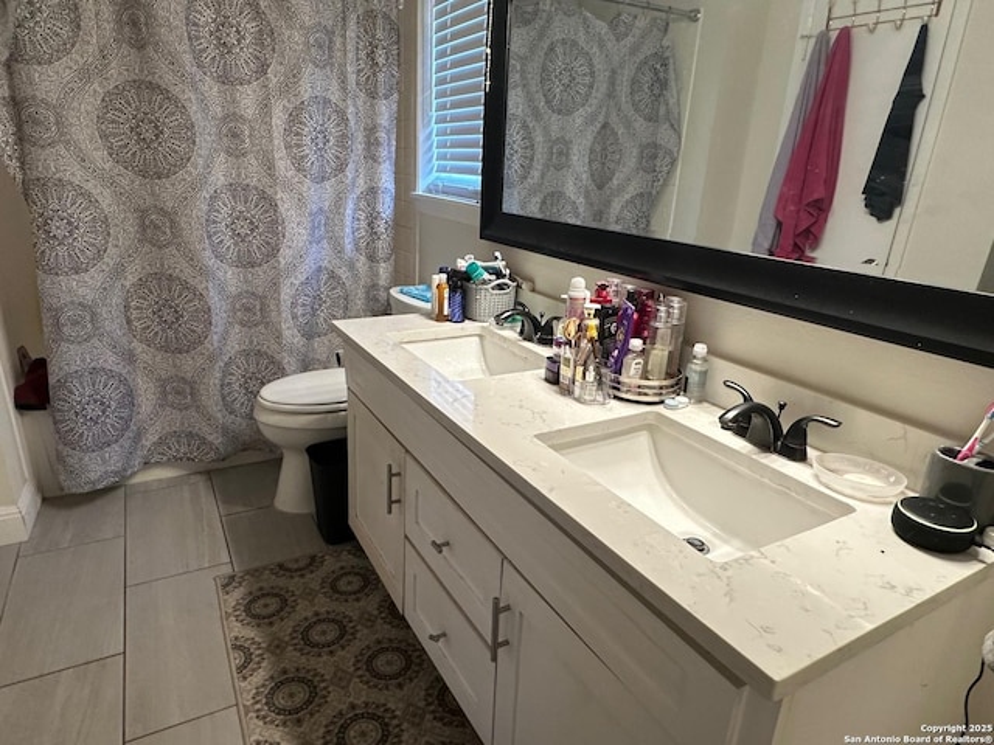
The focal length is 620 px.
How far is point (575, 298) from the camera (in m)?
1.358
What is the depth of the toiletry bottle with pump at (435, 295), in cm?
184.5
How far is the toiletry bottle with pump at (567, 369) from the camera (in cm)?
129.1
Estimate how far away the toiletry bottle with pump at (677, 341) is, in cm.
127.4
